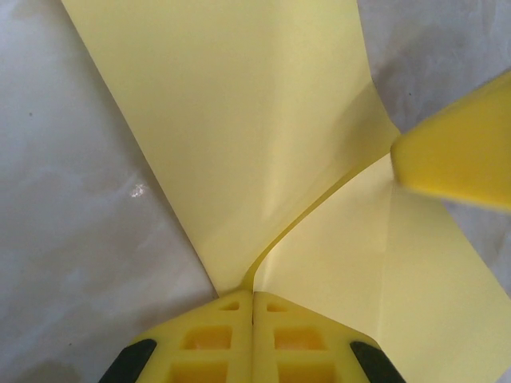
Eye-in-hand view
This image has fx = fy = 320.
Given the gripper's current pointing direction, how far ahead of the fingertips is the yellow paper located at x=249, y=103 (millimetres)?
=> 33mm or so.
